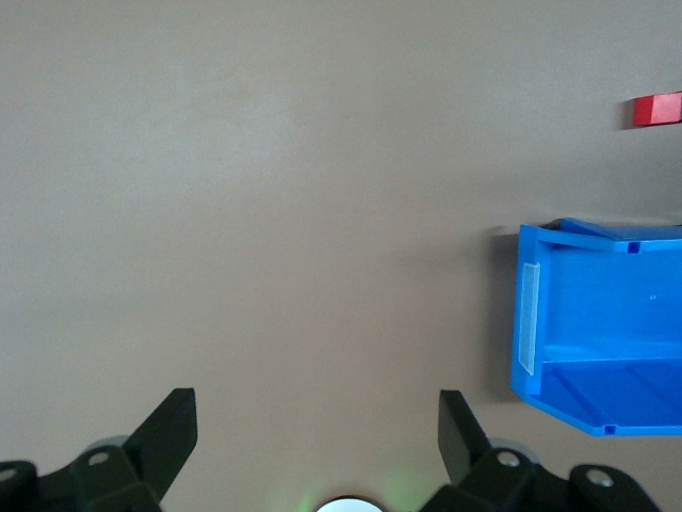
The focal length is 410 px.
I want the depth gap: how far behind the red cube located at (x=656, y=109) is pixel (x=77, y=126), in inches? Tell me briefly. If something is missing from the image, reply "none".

By about 3.1in.

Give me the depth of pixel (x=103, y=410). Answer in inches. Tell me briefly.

About 26.5in from the camera.

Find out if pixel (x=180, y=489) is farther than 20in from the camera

yes

